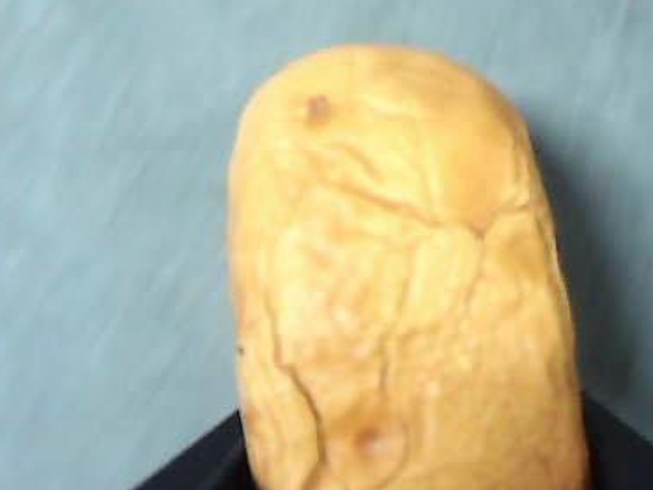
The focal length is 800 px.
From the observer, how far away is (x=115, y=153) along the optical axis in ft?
0.54

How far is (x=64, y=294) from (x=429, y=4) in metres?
0.09

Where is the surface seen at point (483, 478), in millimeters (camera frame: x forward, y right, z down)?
(93, 18, 27)

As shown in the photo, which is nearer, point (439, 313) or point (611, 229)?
point (439, 313)

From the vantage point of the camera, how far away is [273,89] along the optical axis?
0.374 feet

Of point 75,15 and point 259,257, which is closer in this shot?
point 259,257

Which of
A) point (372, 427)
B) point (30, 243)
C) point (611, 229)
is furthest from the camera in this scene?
point (30, 243)

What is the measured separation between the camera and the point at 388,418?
94 mm

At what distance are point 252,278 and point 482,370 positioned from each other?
31 mm

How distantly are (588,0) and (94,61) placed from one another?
9.9cm

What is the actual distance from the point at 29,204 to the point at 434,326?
0.331ft

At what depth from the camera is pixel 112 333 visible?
159 millimetres

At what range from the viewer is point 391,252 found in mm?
98

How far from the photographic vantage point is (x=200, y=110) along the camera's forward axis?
16.2cm

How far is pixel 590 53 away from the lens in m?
0.15

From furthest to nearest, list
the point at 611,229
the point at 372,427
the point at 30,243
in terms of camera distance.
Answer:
the point at 30,243, the point at 611,229, the point at 372,427

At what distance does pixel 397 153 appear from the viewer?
102 millimetres

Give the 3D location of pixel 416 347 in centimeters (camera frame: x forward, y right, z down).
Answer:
(9.6, 1.1, 1.2)

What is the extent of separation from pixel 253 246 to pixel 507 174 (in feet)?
0.11

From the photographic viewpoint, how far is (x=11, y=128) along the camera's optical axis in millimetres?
169

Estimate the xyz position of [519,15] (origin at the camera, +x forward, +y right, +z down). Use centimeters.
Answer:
(15.3, 3.8, -4.5)

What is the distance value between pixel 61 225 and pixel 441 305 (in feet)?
0.31

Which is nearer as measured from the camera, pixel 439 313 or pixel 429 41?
pixel 439 313
